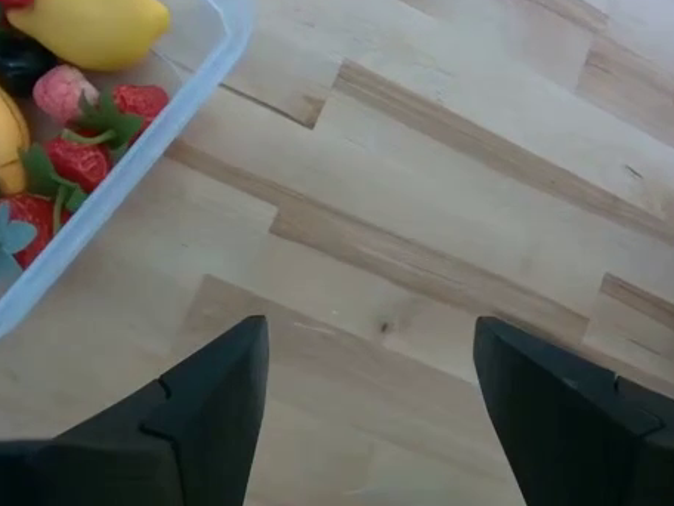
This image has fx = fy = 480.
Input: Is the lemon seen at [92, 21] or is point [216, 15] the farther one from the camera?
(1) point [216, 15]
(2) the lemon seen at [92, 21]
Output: 1
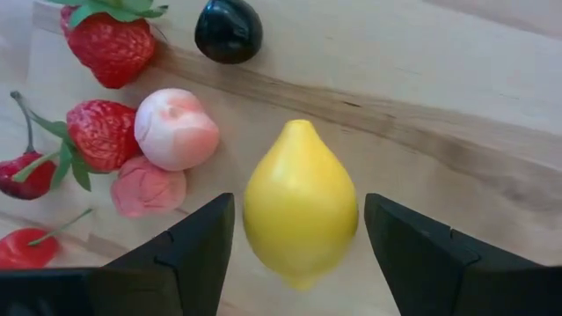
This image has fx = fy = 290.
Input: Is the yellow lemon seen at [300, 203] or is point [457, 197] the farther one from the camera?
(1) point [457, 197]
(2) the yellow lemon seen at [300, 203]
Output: 1
